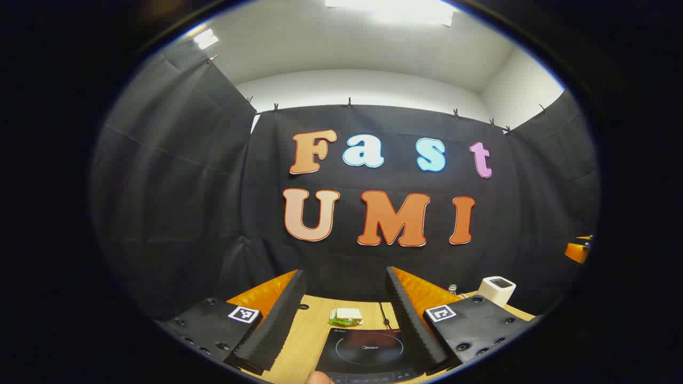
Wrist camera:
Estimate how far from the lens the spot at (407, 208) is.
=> ~35.6 in.
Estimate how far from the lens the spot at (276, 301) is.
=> ~3.5 in.
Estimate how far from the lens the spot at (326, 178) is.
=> ~39.4 in.
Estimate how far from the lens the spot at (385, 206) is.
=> ~36.3 in.
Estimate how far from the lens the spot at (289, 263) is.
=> ~36.6 in.
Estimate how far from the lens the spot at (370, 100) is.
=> ~46.8 in.
